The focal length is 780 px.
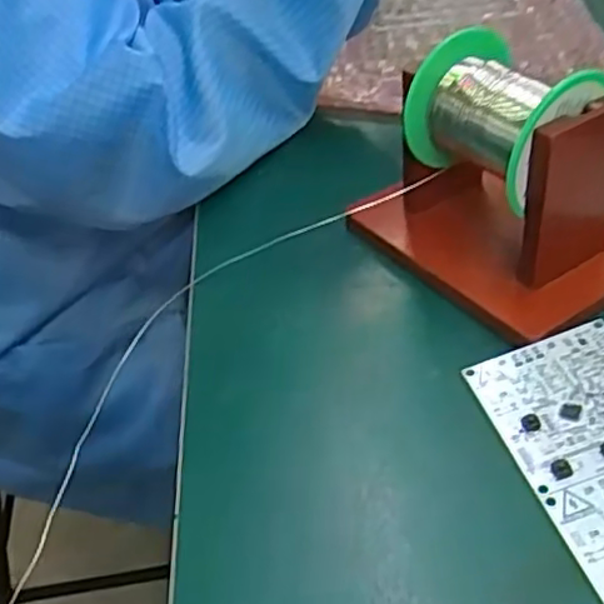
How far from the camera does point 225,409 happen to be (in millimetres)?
347

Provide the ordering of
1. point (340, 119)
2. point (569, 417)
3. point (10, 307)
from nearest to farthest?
point (569, 417), point (340, 119), point (10, 307)

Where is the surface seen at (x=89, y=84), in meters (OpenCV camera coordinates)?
(-0.114, -0.117, 0.425)

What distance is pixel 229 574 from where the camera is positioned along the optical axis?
28.1 cm

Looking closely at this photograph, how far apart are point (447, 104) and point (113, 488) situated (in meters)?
0.49

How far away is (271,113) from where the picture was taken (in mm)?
492

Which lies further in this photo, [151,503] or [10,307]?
[151,503]

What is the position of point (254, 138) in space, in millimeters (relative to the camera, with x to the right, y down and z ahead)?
(-29, -101, 482)

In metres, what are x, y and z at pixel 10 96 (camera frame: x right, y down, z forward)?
(-0.158, -0.111, 0.430)

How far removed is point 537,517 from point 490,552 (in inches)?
0.90

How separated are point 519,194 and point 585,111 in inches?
1.70

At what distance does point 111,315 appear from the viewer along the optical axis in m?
0.65

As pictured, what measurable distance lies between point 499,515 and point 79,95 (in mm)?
306

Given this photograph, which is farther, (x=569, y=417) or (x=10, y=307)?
(x=10, y=307)

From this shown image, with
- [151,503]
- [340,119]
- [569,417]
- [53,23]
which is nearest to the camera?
[569,417]

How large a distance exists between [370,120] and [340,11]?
92mm

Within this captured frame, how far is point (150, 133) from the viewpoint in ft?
1.40

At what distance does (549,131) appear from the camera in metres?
0.32

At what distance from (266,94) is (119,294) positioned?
0.781 feet

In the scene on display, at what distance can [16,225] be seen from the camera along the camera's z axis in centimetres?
59.9

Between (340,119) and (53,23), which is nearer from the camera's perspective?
(53,23)

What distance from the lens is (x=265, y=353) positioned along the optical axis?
37.1cm

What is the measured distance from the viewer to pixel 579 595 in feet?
0.84
